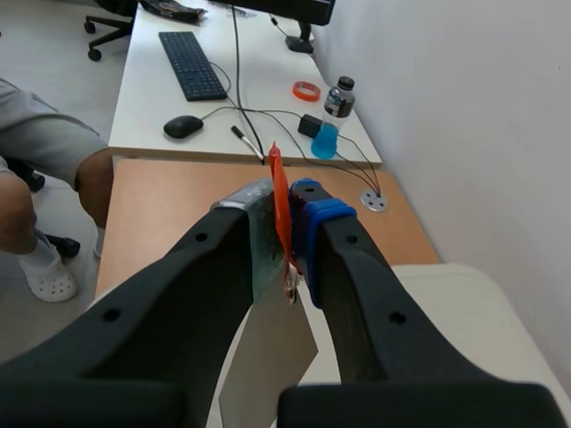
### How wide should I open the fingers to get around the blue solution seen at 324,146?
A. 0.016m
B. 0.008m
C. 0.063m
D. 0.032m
C

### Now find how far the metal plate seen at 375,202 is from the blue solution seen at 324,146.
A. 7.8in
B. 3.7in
A

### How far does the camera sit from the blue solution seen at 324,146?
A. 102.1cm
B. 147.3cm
A

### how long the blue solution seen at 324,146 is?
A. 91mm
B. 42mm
A

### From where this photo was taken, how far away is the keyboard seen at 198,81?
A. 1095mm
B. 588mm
A

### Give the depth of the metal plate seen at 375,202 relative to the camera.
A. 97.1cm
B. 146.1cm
A

